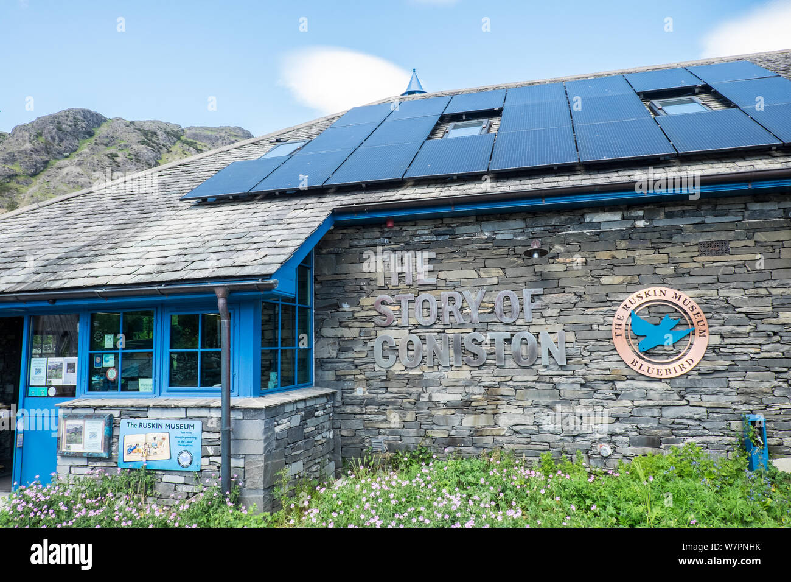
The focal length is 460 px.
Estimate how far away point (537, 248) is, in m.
6.39
